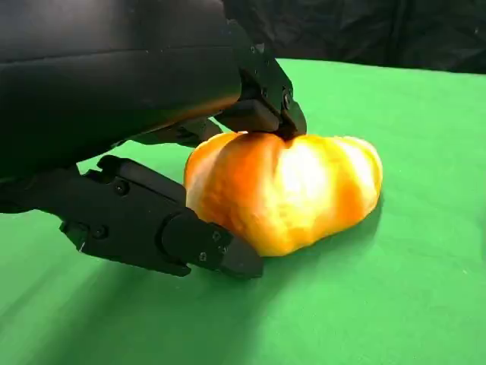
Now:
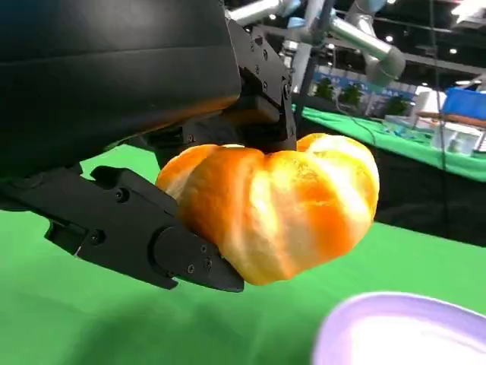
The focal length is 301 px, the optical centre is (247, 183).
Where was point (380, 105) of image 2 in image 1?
out of view
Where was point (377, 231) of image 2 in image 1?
out of view
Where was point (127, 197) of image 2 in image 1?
on the gripper
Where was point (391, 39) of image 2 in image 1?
out of view
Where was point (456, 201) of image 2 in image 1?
out of view
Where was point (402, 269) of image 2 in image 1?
out of view
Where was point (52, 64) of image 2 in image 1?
on the gripper
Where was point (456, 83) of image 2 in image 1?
out of view
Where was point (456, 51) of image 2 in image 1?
out of view
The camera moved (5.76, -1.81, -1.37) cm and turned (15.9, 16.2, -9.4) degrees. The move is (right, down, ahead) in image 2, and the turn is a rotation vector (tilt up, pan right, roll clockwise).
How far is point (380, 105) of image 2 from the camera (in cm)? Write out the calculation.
Match in image 1: out of view, so can't triangulate
Depth ~ 470.3 cm
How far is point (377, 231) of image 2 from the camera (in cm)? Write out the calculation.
Match in image 1: out of view, so can't triangulate
Depth ~ 40.2 cm
